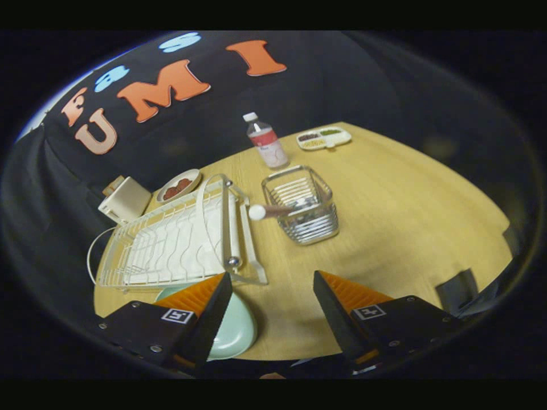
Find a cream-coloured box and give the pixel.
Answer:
(125, 202)

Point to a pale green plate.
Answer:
[236,330]

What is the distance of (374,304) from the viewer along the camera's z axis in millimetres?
73

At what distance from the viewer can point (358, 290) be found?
97 millimetres

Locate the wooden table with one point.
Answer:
[407,228]

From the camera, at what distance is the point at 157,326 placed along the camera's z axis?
5.3 cm

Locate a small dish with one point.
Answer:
(178,185)

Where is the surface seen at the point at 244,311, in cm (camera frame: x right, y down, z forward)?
(-3.7, 13.7, 18.6)

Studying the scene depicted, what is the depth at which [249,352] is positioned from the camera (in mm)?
163

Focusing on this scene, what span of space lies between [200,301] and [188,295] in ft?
0.041

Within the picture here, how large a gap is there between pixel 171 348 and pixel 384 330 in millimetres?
98

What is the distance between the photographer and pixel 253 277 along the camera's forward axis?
0.800 feet

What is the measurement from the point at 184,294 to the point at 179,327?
4.2 cm

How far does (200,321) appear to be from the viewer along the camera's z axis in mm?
71

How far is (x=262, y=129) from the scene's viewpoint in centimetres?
39.8

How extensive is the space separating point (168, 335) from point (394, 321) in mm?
113

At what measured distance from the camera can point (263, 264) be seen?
254 millimetres

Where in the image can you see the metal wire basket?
(302, 210)

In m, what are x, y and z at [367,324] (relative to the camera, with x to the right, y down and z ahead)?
(0.048, 0.055, 0.058)

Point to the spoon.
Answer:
[273, 211]
